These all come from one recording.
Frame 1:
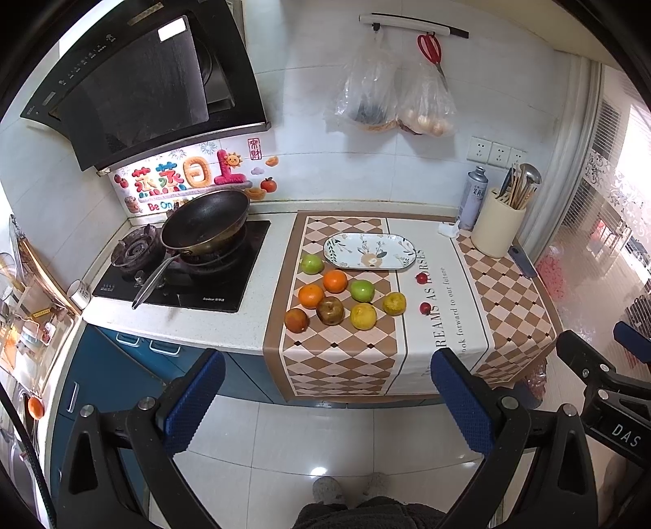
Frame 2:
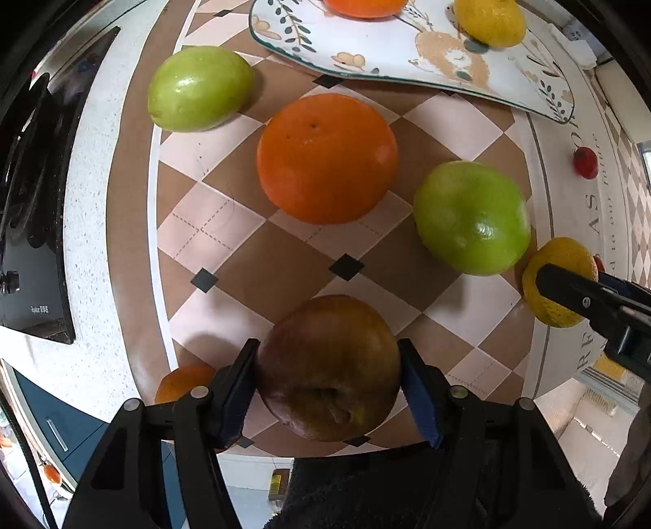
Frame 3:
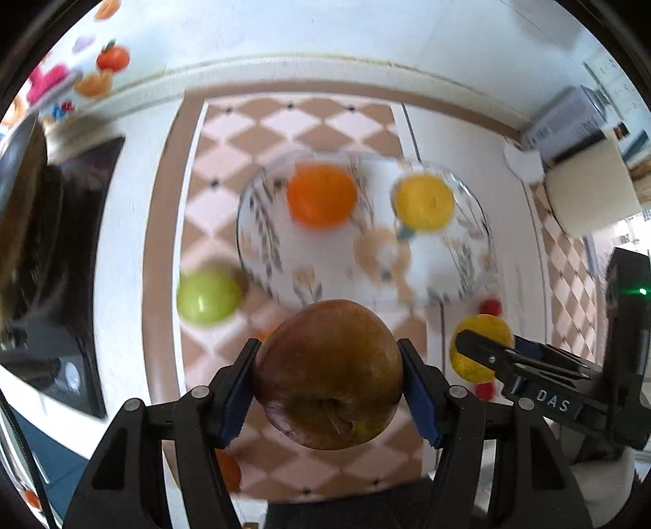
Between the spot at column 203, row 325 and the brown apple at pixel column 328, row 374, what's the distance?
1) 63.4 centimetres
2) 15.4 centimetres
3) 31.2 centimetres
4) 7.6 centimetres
2

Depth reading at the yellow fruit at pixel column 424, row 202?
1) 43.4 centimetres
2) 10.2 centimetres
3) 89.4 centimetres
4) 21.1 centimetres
4

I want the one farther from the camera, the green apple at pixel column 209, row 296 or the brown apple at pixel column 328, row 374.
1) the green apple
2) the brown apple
1

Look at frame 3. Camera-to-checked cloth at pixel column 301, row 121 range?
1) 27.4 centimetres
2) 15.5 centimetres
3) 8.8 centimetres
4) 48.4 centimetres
1

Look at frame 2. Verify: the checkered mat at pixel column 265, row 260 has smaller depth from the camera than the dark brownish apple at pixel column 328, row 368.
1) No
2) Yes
1

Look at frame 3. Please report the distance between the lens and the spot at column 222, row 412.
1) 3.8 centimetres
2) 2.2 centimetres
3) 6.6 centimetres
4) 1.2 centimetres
3

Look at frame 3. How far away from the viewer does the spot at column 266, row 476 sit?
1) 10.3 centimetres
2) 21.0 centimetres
2

